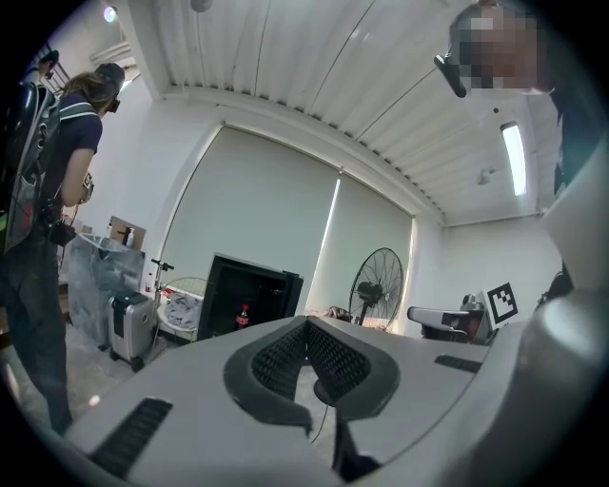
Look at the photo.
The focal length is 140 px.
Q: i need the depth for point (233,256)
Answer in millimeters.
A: 1445 mm.
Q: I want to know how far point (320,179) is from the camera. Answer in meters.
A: 1.826 m.
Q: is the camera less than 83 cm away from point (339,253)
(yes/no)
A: No.
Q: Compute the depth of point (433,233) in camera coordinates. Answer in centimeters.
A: 241.3 cm.
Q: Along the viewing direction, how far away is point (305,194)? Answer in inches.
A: 68.8 in.
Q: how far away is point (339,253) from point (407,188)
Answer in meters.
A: 1.674 m.
